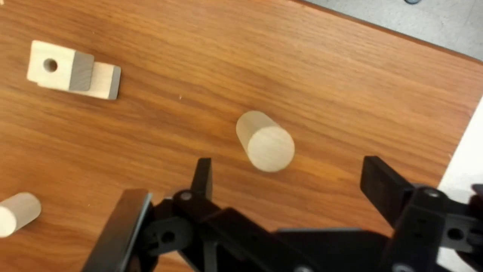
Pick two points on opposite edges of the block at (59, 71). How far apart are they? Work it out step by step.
True size: about 3.1 cm
Edge pixels: (55, 88), (65, 47)
Apparent size = sqrt((65 - 55)^2 + (88 - 47)^2) = 42 px
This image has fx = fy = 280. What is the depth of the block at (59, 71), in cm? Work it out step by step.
Distance from the camera = focal length * true size / apparent size = 280 * 3.1 / 42 = 20.7 cm
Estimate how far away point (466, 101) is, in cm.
24.3
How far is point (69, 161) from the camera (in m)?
0.26
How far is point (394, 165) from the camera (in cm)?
25.5
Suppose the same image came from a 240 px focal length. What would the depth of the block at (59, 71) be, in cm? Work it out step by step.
Distance from the camera = focal length * true size / apparent size = 240 * 3.1 / 42 = 17.7 cm
